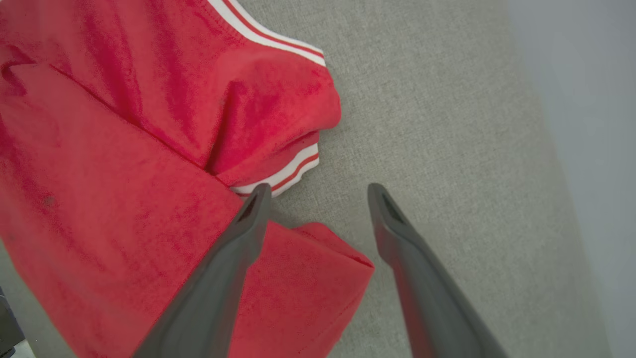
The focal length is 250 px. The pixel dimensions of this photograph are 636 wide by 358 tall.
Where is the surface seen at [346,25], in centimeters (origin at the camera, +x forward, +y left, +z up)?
(18.5, -2.2, 11.7)

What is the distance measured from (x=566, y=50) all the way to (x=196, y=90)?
1.499 feet

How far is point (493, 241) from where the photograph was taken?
0.678 feet

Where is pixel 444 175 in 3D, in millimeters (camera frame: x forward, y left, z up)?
(198, -105, 0)

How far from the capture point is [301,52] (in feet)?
0.526

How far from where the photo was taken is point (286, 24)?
17.6 cm

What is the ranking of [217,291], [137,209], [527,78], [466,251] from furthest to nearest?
[527,78] → [466,251] → [137,209] → [217,291]

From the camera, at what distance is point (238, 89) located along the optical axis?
0.138m

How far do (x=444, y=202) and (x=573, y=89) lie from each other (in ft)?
1.020

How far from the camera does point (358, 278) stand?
15.9cm

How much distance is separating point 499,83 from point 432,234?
0.157 metres

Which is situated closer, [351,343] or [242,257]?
[242,257]

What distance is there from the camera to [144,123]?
14.0cm

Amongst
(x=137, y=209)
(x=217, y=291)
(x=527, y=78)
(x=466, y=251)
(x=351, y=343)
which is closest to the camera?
(x=217, y=291)

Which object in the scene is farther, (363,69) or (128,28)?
(363,69)

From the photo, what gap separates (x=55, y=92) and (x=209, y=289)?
0.153 m

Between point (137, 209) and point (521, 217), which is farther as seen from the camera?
point (521, 217)

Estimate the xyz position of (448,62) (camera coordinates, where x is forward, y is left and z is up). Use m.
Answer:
(0.205, -0.114, 0.098)

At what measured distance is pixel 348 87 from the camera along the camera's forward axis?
184mm

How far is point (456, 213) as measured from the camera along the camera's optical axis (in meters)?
0.199

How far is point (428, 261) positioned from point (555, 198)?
26.3 cm

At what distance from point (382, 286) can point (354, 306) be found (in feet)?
0.104

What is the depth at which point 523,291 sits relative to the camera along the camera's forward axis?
214 millimetres
